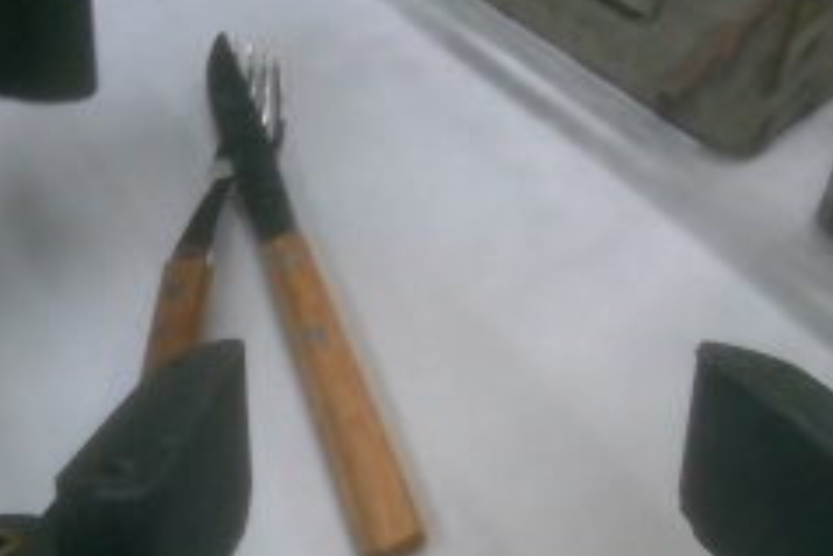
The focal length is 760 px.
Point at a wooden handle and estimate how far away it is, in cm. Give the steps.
Pixel: (386, 526)
Edges: (311, 406), (367, 385)
Size in the image = √((367 − 311)² + (406 − 385)²) = 60 px
True size ≈ 1.5 cm
Distance from the camera = focal length × true size / size in the image = 760 × 1.5 / 60 = 19.0 cm
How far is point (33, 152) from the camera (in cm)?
28.3
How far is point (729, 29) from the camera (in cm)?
18.9
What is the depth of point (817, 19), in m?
0.187
